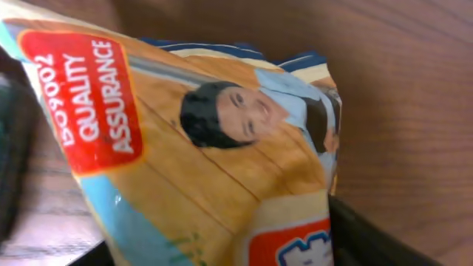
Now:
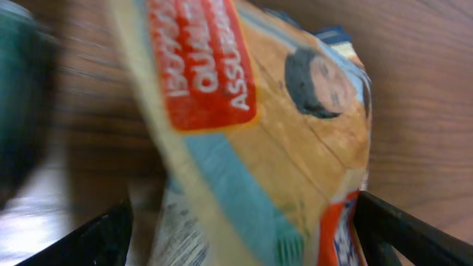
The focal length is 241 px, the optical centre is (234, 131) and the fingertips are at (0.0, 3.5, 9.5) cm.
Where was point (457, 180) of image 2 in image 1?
[457, 200]
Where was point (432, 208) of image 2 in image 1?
[430, 232]
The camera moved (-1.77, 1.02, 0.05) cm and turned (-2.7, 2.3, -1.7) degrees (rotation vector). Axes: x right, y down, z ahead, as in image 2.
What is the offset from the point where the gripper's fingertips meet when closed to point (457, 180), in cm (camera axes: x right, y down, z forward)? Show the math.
Match in image 1: (457, 200)
Lens distortion: small
Corrected for the turn = (457, 200) rotated by (2.7, -2.3, 1.7) degrees = (435, 192)
Disparity in x = 435 - 457 = -22 px
Pixels from centre = 435 - 234 = 201 px
Depth = (focal length · move right - pixels from centre · move ahead) / disparity = (241 · (-1.77) - 201 · 0.05) / (-22) = (-426.57 - 10.05) / (-22) = -436.62 / (-22) = 19.8 cm
Right of the camera ≈ 18.6 cm
Down from the camera ≈ 4.1 cm
From the fingertips = (right, down, depth) - fingertips = (18.6, 4.1, 19.8) - (0.0, 3.5, 9.5) = (18.6, 0.6, 10.3) cm
Would the fingertips close on that exact spot? no
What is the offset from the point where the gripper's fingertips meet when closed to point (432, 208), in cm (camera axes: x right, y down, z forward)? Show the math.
Match in image 1: (430, 232)
Lens distortion: small
Corrected for the turn = (430, 232) rotated by (2.7, -2.3, 1.7) degrees = (408, 221)
Disparity in x = 408 - 432 = -24 px
Pixels from centre = 408 - 234 = 174 px
Depth = (focal length · move right - pixels from centre · move ahead) / disparity = (241 · (-1.77) - 174 · 0.05) / (-24) = (-426.57 - 8.7) / (-24) = -435.27 / (-24) = 18.1 cm
Right of the camera ≈ 15.1 cm
Down from the camera ≈ 5.9 cm
From the fingertips = (right, down, depth) - fingertips = (15.1, 5.9, 18.1) - (0.0, 3.5, 9.5) = (15.1, 2.4, 8.6) cm
Would the fingertips close on that exact spot? no
